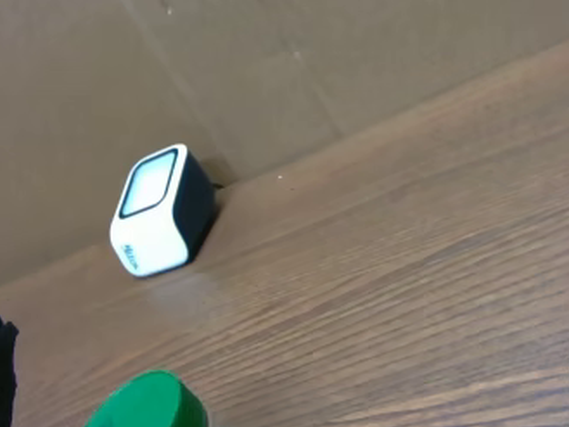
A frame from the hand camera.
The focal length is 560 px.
<question>What move in the plane perpendicular to the gripper's axis makes the tool tip face the round green lid head-on?</question>
<answer>Left: 7.8 cm / down: 16.6 cm.</answer>
<question>Estimate the distance between the camera and the round green lid.</question>
<answer>About 27.2 cm.</answer>
